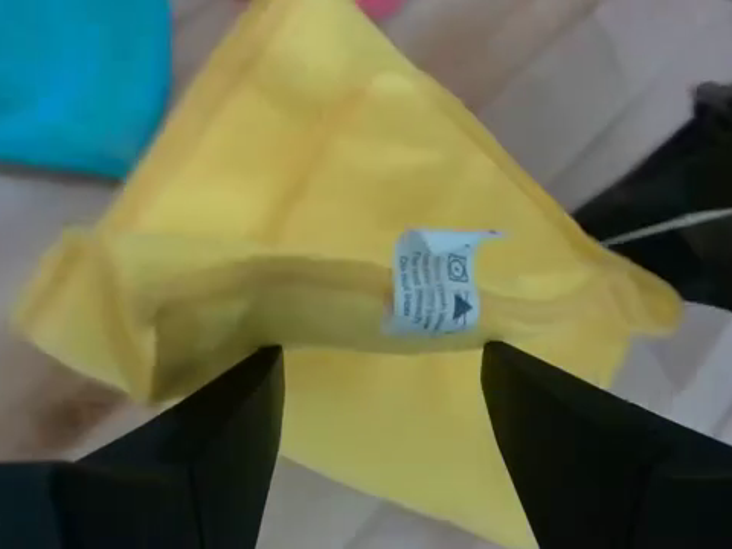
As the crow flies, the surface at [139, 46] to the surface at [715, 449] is 5.8 inches.
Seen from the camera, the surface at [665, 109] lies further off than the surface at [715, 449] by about 7.1 inches.
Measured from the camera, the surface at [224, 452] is 2.6 inches away.
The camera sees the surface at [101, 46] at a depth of 4.8 inches.
